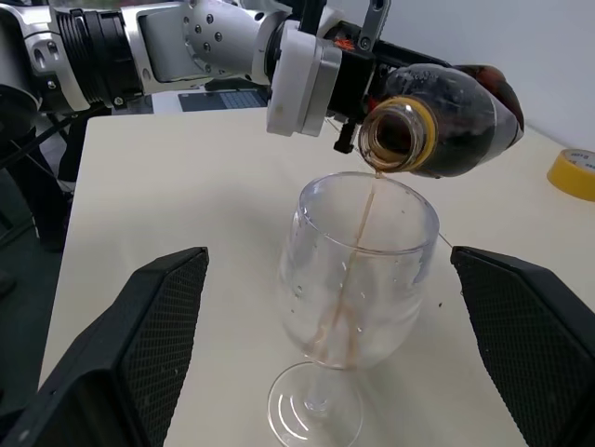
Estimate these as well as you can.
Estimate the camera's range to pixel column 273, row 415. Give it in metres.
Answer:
0.268 metres.
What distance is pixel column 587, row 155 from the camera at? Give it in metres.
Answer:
0.570 metres.
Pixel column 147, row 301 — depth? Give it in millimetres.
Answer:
68 millimetres.
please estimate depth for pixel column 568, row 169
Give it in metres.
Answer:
0.551 metres.
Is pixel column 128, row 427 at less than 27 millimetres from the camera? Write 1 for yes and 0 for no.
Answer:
0
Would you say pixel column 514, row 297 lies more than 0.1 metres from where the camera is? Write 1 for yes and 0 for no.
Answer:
0
